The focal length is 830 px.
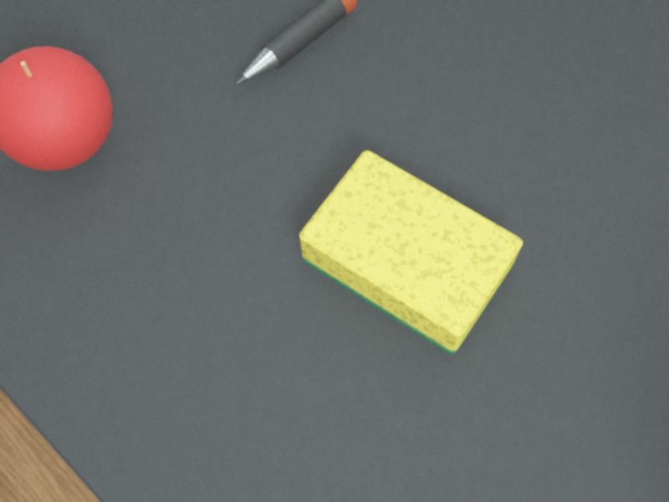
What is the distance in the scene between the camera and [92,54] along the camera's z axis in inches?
21.09

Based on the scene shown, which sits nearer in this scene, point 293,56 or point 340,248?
point 340,248

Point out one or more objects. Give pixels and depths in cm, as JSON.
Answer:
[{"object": "sponge", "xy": [409, 250], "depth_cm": 43.8}]

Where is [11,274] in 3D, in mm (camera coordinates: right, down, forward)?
(-183, 14, 472)

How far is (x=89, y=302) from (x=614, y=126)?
327mm

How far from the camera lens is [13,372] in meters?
0.45

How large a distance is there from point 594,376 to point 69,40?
1.260 feet

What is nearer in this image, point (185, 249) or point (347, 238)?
point (347, 238)

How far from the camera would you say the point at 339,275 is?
17.84 inches

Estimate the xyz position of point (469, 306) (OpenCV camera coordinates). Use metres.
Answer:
(0.069, 0.028, 0.424)

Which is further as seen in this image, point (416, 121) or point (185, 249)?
point (416, 121)

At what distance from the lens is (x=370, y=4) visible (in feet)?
1.80

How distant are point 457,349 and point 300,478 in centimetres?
10.7

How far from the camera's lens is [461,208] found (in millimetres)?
448

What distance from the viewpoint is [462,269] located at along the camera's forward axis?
43.3 cm

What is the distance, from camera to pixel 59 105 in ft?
1.47

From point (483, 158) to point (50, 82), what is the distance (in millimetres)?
251

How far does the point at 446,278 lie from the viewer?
0.43m
